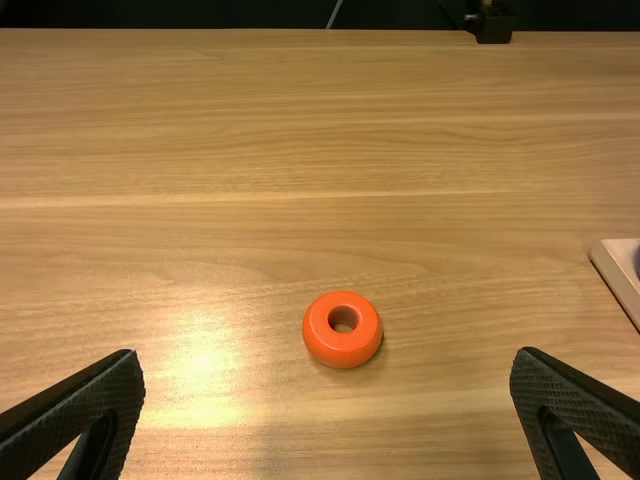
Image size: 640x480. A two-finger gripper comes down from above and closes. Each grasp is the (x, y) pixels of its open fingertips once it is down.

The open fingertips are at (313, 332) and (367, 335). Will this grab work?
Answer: No

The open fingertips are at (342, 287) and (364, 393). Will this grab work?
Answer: Yes

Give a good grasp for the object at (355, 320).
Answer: [[284, 328], [397, 344]]

